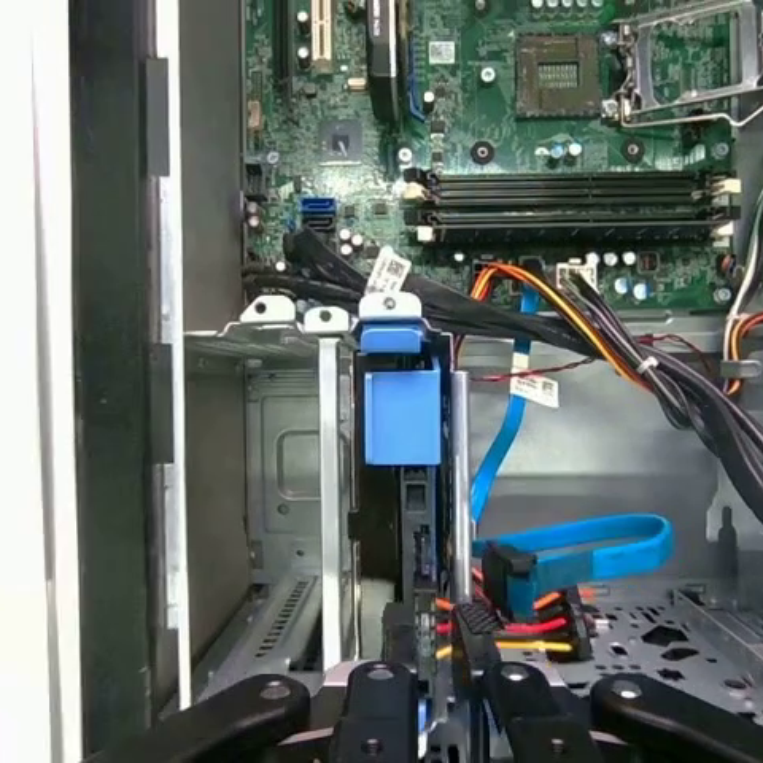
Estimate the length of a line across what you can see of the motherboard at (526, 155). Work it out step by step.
Real size ≈ 24.6 cm
Opposite edges: (247, 155), (733, 155)
Apparent size = 733 − 247 = 486 px
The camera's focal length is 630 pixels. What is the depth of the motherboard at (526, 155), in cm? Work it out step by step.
Depth = focal length × real size / apparent size = 630 × 24.6 / 486 = 31.9 cm
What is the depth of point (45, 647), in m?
0.34
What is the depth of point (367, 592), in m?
0.18
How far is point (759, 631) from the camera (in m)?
0.29
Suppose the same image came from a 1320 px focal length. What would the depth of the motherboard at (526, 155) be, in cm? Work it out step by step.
Depth = focal length × real size / apparent size = 1320 × 24.6 / 486 = 66.8 cm
